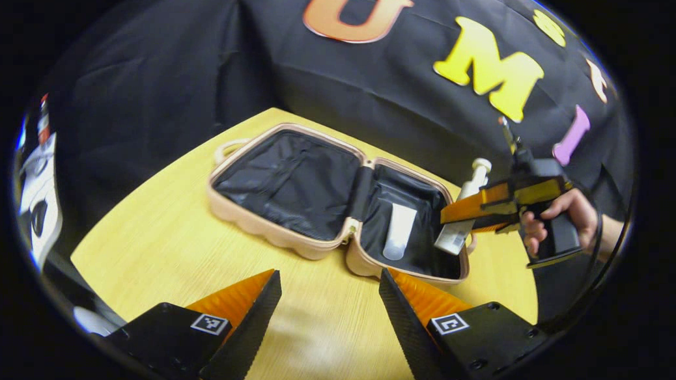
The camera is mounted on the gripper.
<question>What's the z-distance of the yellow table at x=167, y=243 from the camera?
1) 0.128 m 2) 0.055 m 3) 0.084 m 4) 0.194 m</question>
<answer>4</answer>
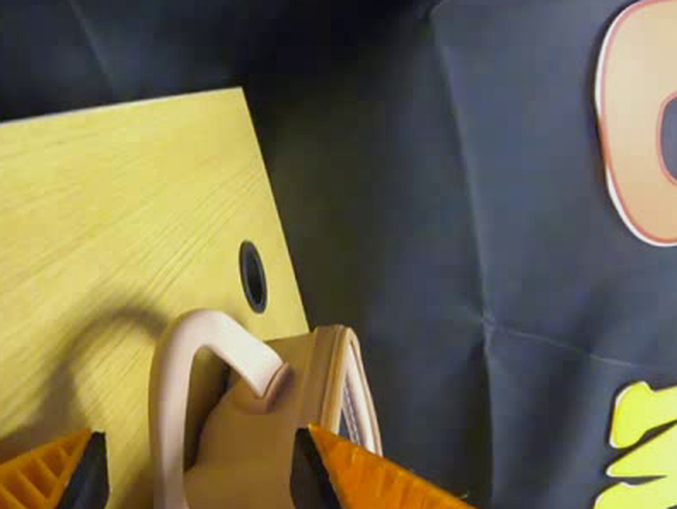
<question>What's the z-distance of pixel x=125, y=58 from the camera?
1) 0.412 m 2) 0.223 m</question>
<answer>1</answer>
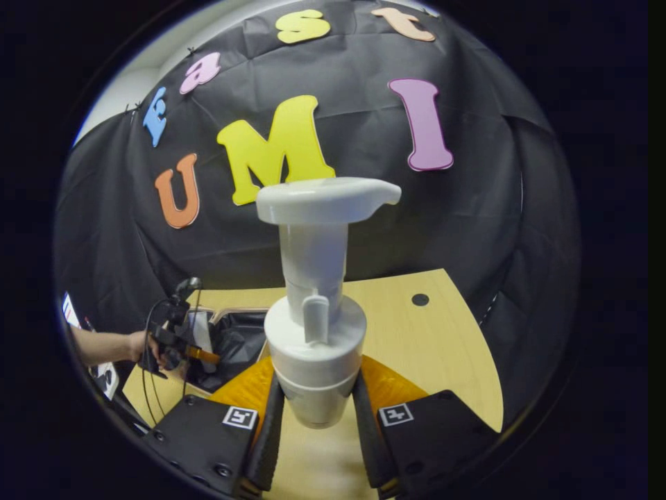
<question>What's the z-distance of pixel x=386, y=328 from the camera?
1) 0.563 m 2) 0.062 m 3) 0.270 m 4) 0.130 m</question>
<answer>1</answer>
